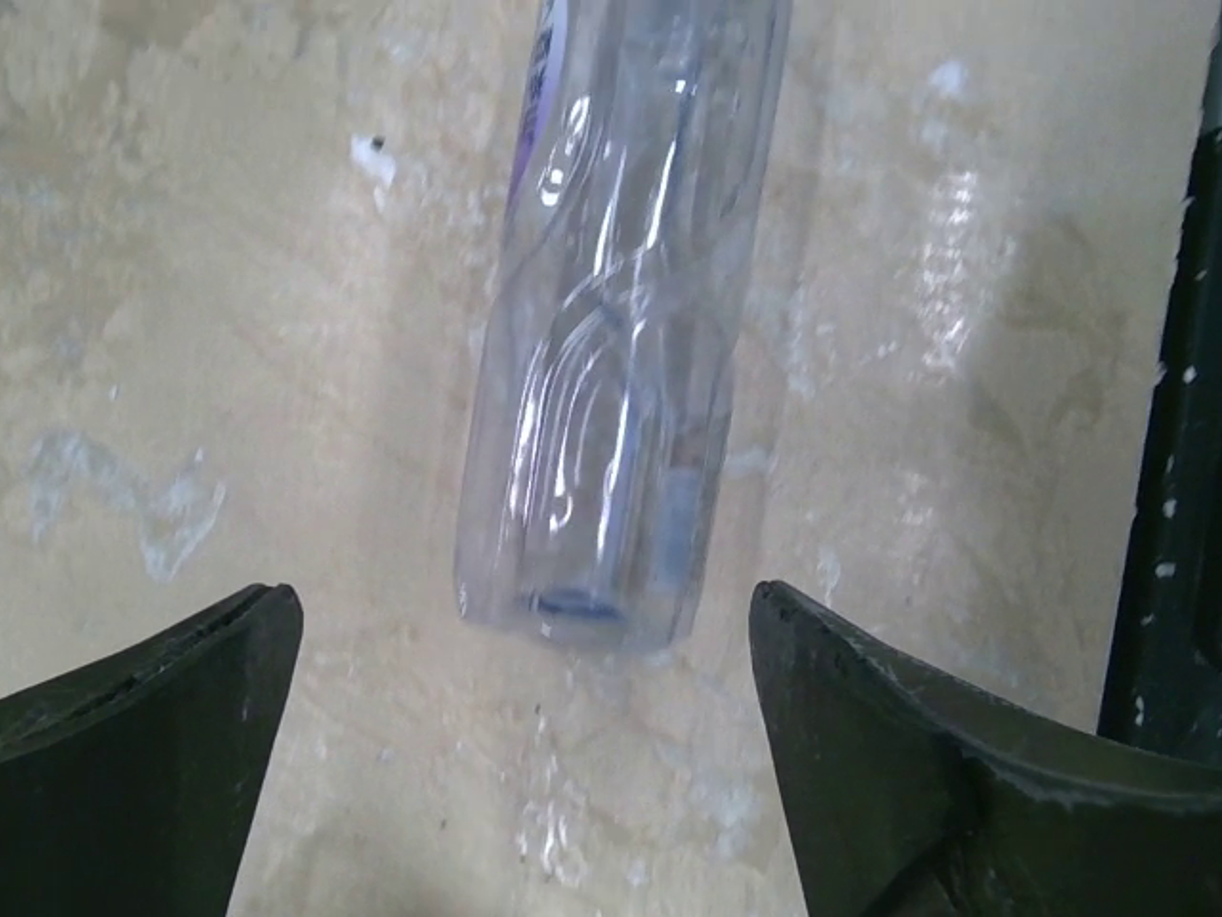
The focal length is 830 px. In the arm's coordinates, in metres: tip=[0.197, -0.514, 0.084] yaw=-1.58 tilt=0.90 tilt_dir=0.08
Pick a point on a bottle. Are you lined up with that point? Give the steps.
Bottle: at (653, 75)
Spot straight below the gripper: (560, 573)
Error right in the image ≈ 0.025 m
Error up in the image ≈ 0.130 m
Image right, in the arm's axes = (cos(yaw), sin(yaw)) = (cos(-1.58), sin(-1.58)) = (-0.009, -1.000)
Image up, in the arm's axes = (-sin(yaw), cos(yaw)) = (1.000, -0.009)
Move = error right × image right + error up × image up = 0.025 × (-0.009, -1.000) + 0.130 × (1.000, -0.009) = (0.130, -0.026) m
New position = tip + move = (0.197, -0.514) + (0.130, -0.026) = (0.327, -0.540) m
Distance to move = √(0.130² + (-0.026)²) = 0.133 m
Lined up (within 0.02 m)? 0.133 ≥ 0.02, so no
